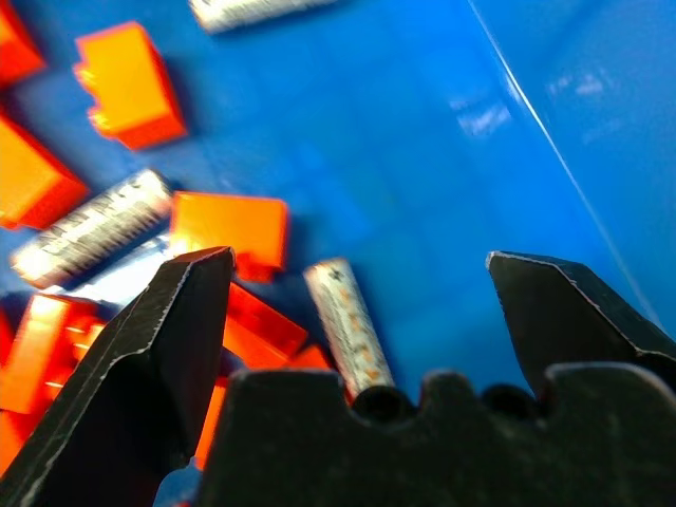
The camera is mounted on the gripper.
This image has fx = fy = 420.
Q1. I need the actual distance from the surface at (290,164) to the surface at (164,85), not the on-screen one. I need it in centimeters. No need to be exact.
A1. 5cm.

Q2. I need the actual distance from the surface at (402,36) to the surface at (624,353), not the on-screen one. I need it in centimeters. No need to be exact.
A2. 13cm.

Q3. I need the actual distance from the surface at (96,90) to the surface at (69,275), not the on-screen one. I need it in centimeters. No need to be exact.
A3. 6cm.

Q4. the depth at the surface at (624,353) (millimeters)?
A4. 62mm.

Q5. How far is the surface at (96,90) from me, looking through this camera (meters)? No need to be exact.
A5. 0.12m.

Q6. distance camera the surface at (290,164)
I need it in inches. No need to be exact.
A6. 6in.

